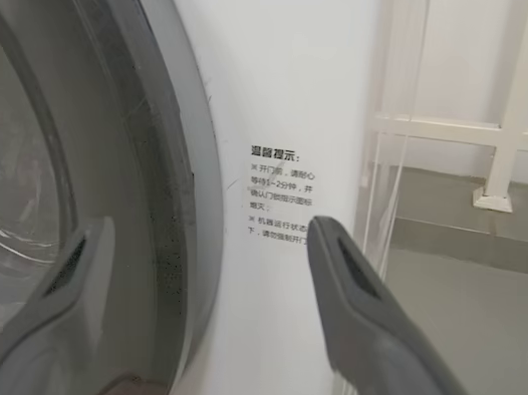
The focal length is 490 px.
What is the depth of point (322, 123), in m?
0.23
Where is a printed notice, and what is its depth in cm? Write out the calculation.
Position in the image: (282, 179)
Edge pixels: (245, 192), (315, 197)
Size in the image = √((315 - 245)² + (197 - 192)²) = 70 px
True size ≈ 3.7 cm
Depth = focal length · true size / size in the image = 490 · 3.7 / 70 = 25.9 cm
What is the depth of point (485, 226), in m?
1.09
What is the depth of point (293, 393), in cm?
29.9
